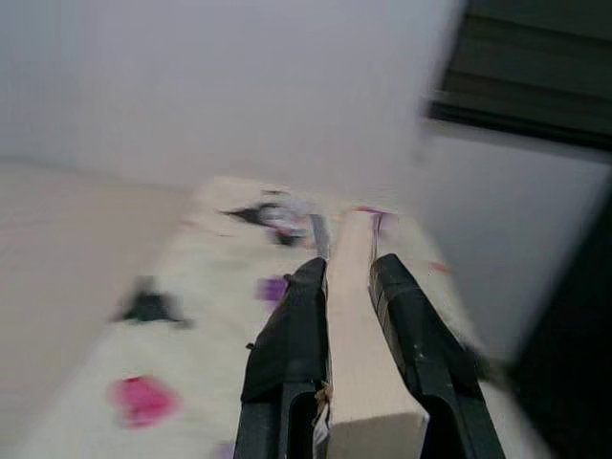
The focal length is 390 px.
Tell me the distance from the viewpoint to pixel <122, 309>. roughly 66.3 cm
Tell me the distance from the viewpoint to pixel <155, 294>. roughly 64.3 cm
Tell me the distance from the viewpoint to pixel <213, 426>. roughly 44.4 cm
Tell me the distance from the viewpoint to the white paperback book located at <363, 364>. roughly 6.7 cm
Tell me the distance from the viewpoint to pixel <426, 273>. roughly 87.7 cm
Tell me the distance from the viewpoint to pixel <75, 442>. roughly 39.6 cm
